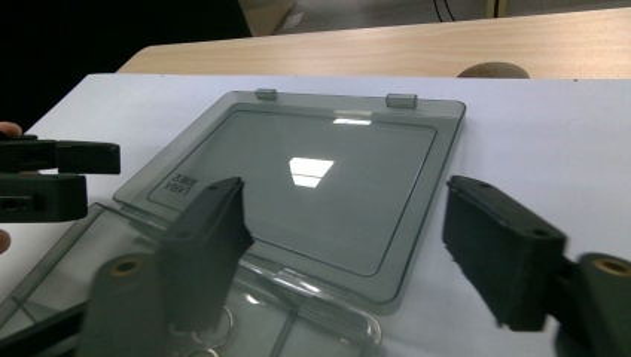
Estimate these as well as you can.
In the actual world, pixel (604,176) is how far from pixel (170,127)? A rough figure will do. 0.32 metres
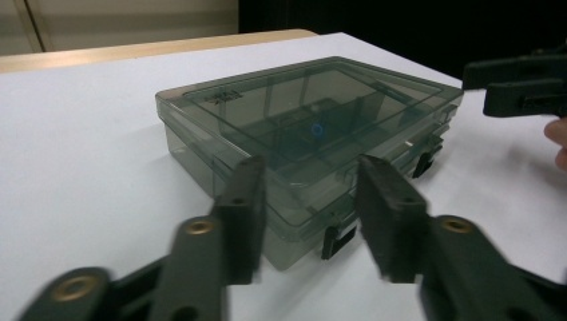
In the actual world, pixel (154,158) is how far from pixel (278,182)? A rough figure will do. 0.13 metres
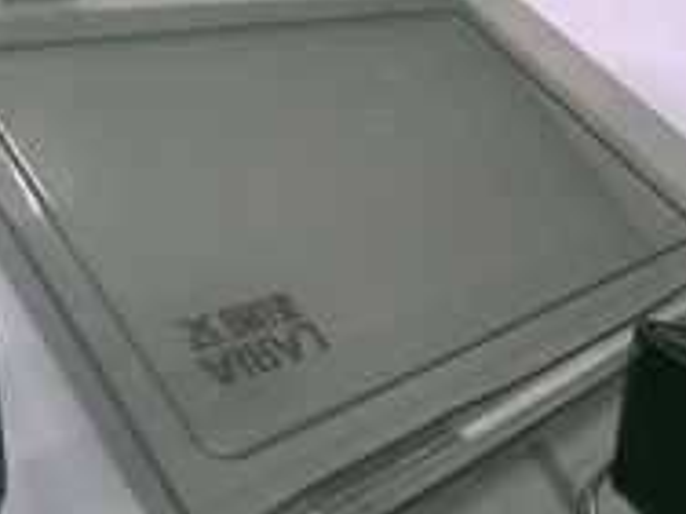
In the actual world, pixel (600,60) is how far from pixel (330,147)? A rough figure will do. 0.16 metres
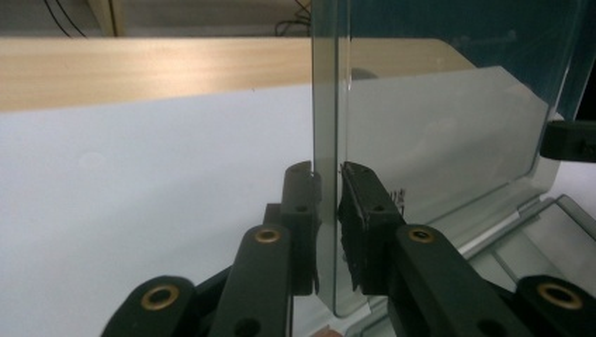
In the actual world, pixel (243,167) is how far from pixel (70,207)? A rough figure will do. 0.09 metres
